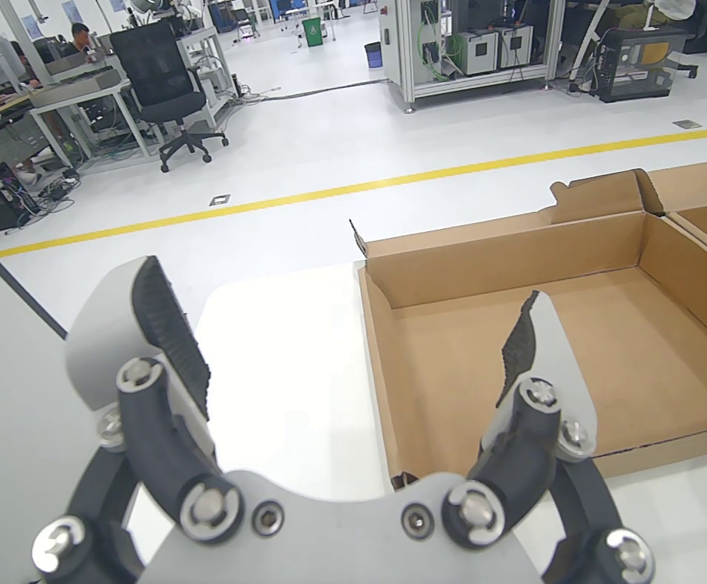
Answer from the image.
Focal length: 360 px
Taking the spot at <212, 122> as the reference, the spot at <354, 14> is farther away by 2.36 meters.
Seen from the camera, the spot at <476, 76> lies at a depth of 2.92 meters.
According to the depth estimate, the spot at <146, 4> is 2.85 meters from the camera.
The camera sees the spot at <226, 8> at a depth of 5.53 meters.
